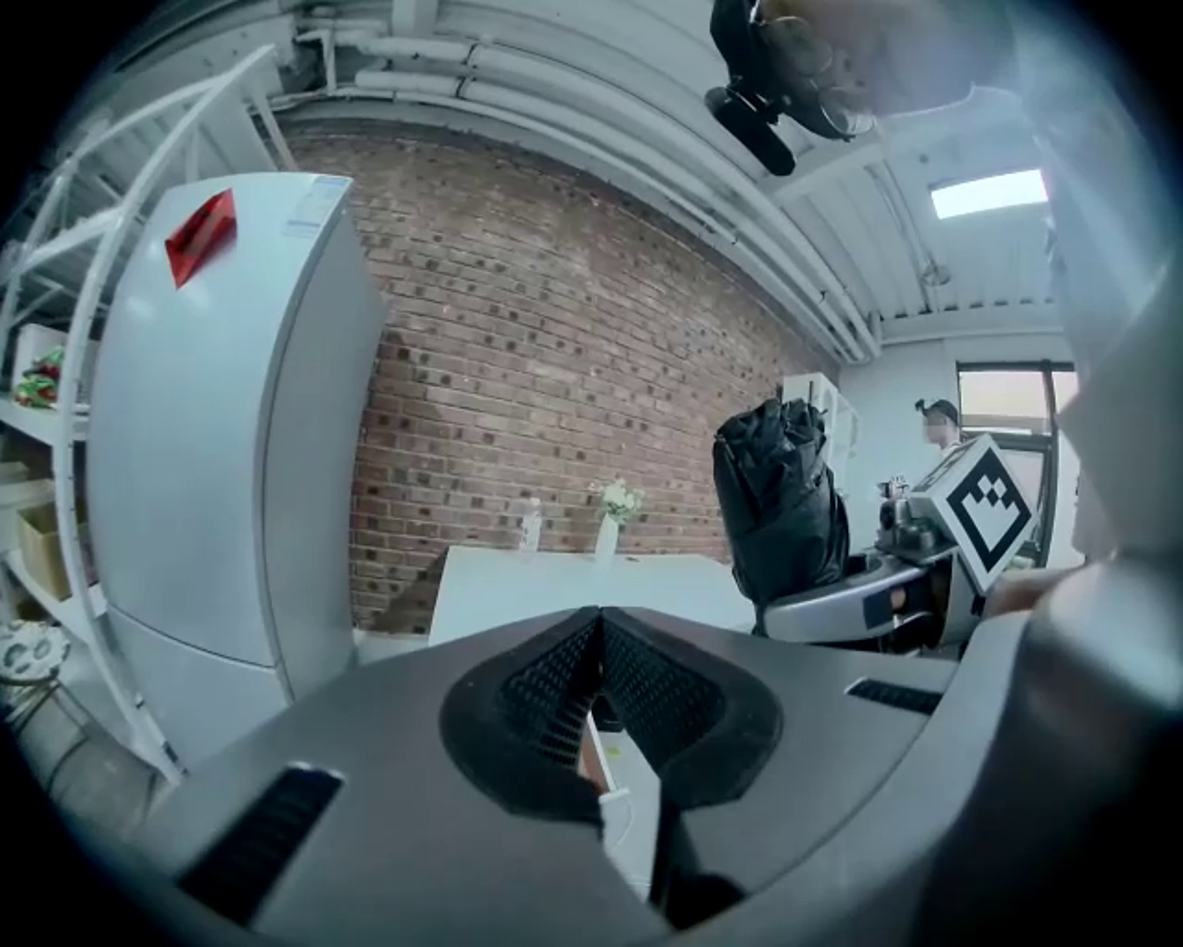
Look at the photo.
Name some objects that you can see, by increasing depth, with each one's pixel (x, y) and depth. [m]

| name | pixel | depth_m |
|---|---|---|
| clear plastic bottle | [533, 522] | 0.928 |
| white flower vase | [609, 529] | 1.030 |
| white cabinet | [841, 420] | 1.693 |

